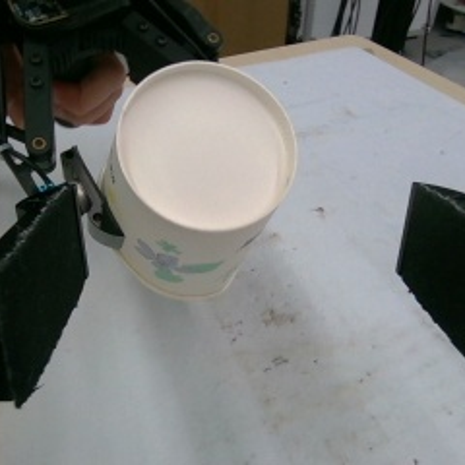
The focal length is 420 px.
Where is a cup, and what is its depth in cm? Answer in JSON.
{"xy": [198, 171], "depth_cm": 14.1}
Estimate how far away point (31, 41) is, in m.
0.170
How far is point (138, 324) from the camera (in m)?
0.273
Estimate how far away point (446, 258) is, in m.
0.085
